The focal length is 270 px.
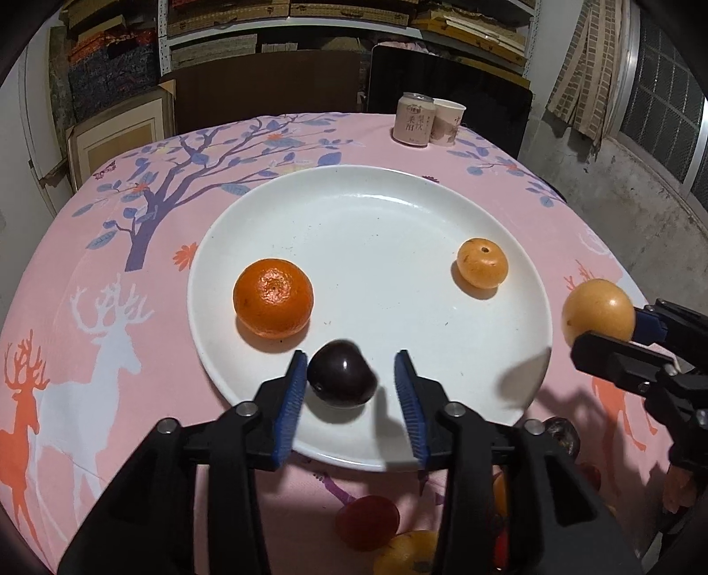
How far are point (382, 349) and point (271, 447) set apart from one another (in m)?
0.110

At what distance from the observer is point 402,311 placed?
186mm

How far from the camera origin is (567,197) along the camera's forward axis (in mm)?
1113

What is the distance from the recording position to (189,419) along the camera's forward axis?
12.8 centimetres

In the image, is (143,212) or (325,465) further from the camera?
(143,212)

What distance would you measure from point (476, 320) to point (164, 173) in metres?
0.428

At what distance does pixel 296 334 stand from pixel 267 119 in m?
0.476

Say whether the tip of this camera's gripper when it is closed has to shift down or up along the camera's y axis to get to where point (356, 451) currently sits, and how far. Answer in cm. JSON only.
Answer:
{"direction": "down", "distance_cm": 3.7}

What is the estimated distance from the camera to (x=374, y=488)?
11.8 centimetres

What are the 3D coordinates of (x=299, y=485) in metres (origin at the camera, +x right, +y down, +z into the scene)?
(-0.027, 0.102, 0.115)

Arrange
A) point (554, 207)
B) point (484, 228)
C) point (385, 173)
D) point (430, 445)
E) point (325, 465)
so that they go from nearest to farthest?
point (430, 445) → point (325, 465) → point (484, 228) → point (385, 173) → point (554, 207)

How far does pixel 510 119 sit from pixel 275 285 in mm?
1704

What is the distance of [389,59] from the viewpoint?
84.0 centimetres

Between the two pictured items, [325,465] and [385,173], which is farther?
[385,173]

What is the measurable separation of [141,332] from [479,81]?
1571mm

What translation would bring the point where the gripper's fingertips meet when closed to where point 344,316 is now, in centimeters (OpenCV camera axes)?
(-0.3, -1.8, 4.8)

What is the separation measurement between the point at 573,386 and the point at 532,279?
9.9 cm

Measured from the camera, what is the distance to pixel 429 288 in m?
0.201

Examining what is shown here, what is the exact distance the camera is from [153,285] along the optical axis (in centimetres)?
18.3

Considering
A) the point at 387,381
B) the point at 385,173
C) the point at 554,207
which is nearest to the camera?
the point at 387,381

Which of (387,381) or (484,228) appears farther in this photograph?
(484,228)

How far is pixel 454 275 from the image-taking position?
0.211m

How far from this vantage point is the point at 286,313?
140 mm

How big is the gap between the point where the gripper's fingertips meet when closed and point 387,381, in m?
0.036

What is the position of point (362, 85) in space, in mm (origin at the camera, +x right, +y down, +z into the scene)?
(56, -952, 991)

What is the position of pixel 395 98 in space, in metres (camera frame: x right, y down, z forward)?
(0.205, -0.872, 0.994)

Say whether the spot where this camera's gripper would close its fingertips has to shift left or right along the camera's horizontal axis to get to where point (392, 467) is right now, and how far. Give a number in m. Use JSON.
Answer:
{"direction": "right", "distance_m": 0.018}
